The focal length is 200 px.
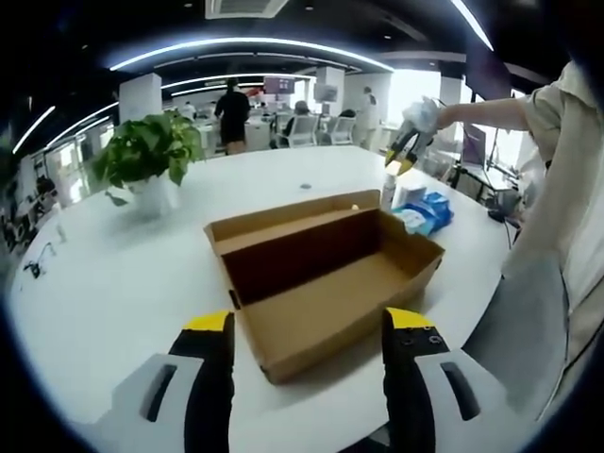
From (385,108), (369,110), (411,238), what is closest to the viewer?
(411,238)

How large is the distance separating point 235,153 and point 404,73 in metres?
5.10

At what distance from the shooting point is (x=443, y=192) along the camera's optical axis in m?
0.71

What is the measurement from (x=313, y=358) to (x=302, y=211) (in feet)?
1.07

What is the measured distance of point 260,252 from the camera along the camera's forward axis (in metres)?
0.26

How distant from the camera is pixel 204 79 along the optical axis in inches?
170.83

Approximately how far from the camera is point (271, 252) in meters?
0.27

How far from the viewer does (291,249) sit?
29.0 centimetres

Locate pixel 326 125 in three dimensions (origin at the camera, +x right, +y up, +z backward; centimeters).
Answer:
(29.1, 171.6, -312.7)

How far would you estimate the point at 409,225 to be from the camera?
398 millimetres

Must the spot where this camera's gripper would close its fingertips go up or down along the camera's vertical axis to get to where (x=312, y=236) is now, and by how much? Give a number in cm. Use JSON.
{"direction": "up", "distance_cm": 3.3}

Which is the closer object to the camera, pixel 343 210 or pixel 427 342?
pixel 427 342

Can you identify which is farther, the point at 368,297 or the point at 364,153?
the point at 364,153

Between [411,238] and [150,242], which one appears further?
[150,242]

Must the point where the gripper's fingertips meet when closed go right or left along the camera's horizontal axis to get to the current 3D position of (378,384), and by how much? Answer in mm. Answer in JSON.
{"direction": "right", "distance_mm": 87}

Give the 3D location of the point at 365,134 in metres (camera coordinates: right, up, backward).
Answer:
(1.093, 1.745, -3.472)

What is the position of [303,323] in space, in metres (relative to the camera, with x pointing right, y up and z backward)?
(-0.008, -0.135, -0.250)

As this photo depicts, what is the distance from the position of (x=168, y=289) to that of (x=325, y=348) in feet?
0.92

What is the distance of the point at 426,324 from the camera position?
8.4 cm

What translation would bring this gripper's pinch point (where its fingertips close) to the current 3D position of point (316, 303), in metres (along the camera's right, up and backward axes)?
(0.014, -0.066, -0.156)

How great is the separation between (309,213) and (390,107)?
5.76 m

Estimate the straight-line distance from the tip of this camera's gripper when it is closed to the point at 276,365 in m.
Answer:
0.08

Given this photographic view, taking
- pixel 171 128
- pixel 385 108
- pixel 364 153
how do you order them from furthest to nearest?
pixel 385 108 → pixel 364 153 → pixel 171 128

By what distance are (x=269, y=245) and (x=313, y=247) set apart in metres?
0.08

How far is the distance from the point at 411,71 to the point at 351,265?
6080 mm

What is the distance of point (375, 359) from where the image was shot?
0.20 m

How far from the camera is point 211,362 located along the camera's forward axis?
0.198 feet
